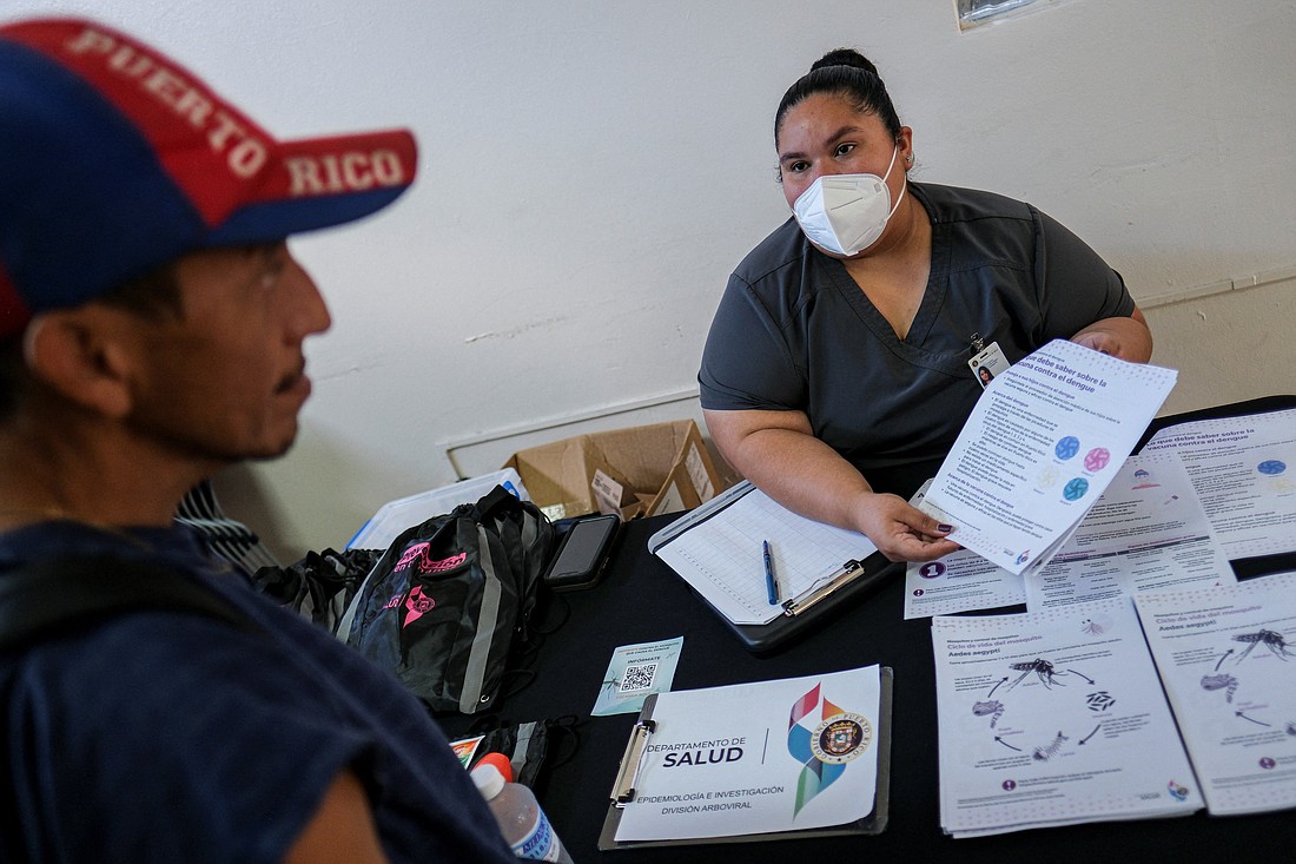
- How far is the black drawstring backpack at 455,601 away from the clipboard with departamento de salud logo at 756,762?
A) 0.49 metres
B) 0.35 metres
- A) 0.49 metres
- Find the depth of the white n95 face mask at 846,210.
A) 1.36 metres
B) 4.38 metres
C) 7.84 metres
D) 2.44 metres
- A) 1.36 metres
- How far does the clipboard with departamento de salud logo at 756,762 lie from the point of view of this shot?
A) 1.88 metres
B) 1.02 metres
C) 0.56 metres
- B) 1.02 metres
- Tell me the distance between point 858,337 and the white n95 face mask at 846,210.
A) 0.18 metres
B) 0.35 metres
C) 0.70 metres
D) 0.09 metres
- A) 0.18 metres
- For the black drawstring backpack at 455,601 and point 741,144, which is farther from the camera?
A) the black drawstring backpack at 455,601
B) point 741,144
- B) point 741,144
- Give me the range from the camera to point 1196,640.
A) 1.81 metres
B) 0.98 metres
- B) 0.98 metres
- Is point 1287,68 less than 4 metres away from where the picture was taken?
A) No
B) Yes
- B) Yes
